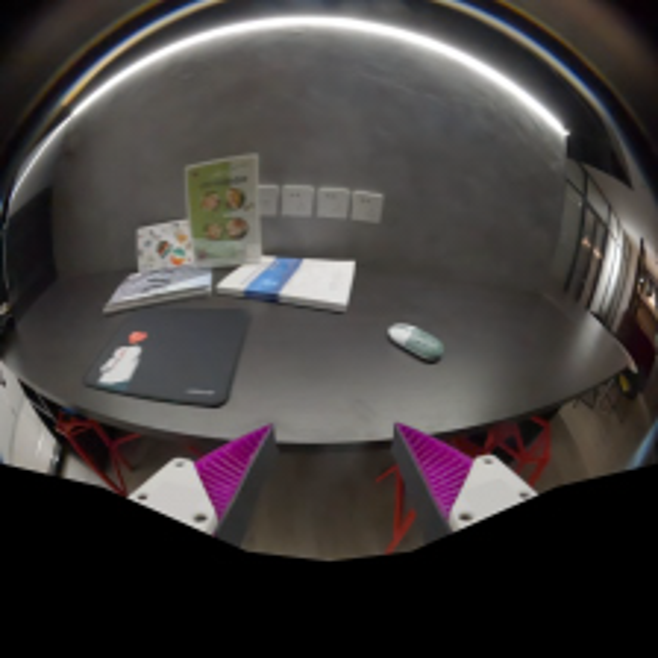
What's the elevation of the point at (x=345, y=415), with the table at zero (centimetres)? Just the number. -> 0.0
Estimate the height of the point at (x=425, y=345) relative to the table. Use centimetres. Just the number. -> 2.0
